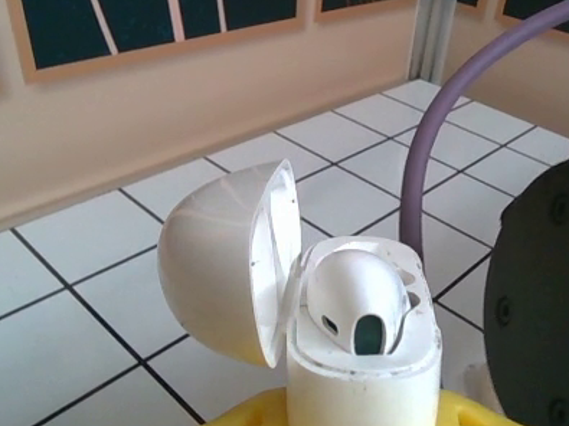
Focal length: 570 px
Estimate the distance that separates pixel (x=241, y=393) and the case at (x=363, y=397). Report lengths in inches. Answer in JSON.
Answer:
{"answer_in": 12.6}
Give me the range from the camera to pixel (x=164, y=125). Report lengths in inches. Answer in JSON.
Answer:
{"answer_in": 24.6}
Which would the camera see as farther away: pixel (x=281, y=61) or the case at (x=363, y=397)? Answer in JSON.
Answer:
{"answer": "pixel (x=281, y=61)"}
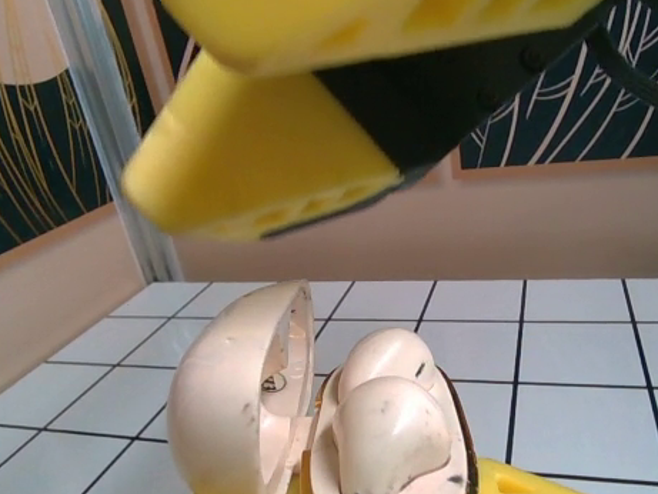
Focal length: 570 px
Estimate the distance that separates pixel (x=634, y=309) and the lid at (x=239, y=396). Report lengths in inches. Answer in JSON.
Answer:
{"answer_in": 21.3}
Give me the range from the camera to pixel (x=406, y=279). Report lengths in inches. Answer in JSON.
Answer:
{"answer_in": 28.5}
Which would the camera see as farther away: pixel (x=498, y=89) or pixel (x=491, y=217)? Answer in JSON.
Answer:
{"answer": "pixel (x=491, y=217)"}
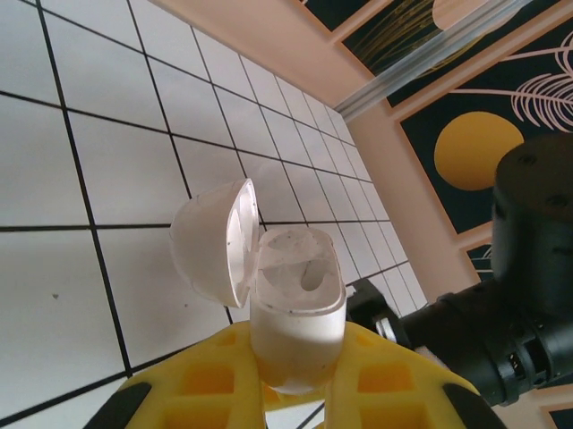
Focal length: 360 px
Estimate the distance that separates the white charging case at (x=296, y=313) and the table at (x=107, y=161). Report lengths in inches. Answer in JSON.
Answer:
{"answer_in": 10.4}
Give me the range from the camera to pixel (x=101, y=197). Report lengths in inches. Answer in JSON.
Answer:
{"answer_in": 10.3}
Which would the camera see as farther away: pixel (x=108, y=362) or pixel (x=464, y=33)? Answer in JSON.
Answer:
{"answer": "pixel (x=464, y=33)"}
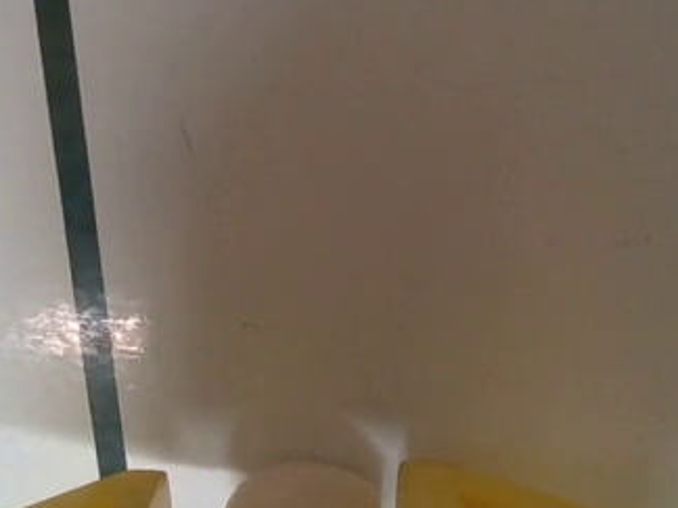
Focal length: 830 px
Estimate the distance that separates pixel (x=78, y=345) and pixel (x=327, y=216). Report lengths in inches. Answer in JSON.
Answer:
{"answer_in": 1.4}
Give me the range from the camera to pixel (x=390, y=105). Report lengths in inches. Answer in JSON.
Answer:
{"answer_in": 3.2}
